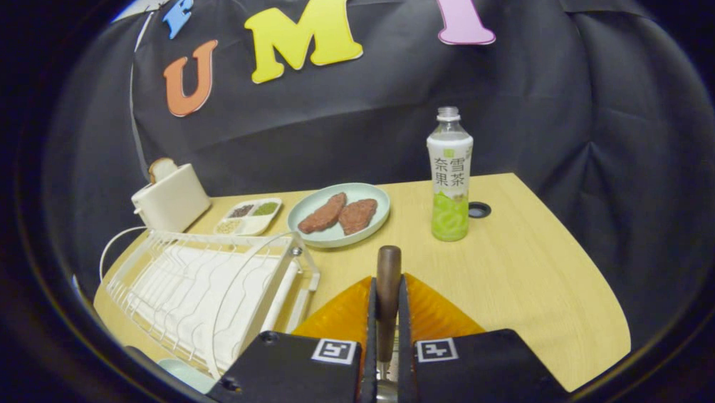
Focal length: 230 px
Question: how far away is the pale green plate located at [340, 214] from the camera in this shot
[a] 420 mm
[b] 292 mm
Answer: [a]

Question: Out of the spot at pixel [486, 192] and the wooden table located at [533, 282], which is closer in?
[a] the wooden table located at [533, 282]
[b] the spot at pixel [486, 192]
Answer: [a]

Question: how far past the spoon located at [389, 274] is the spot at pixel [505, 318], depth-wise
[a] 53 mm
[b] 25 mm
Answer: [a]

Question: Which one is closer to the lens, the drink bottle located at [449, 174] or the small divided dish located at [251, 215], in this image?
[a] the small divided dish
[b] the drink bottle
Answer: [b]

Question: The spot at pixel [295, 267] or the orange ribbed plate located at [436, 316]: which one is farther away from the camera?
[a] the spot at pixel [295, 267]
[b] the orange ribbed plate located at [436, 316]
Answer: [a]

Question: Tell me how far it is between the pale green plate located at [340, 214] and the spot at pixel [327, 344].
[a] 353 mm
[b] 733 mm
Answer: [a]

